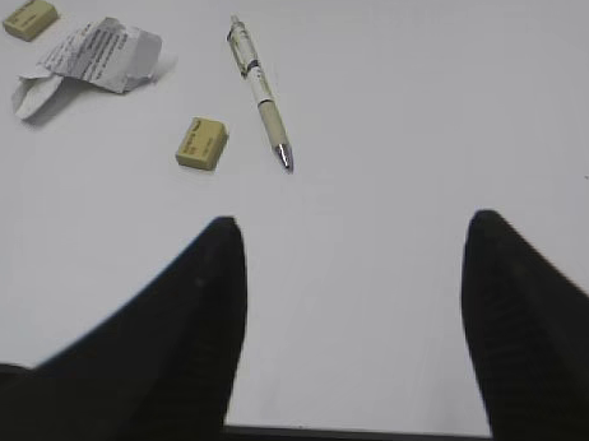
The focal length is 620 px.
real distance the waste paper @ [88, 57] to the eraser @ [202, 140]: 9.9 centimeters
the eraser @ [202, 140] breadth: 2.5 centimeters
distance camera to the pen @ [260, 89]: 43.2 centimeters
